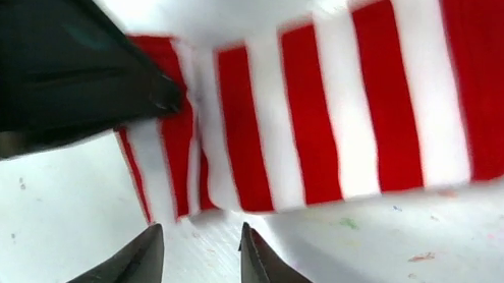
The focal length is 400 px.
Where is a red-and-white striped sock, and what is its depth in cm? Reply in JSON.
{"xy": [402, 93], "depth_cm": 15.7}
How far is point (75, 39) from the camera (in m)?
0.143
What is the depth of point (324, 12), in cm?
17.7
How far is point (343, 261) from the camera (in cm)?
17.7
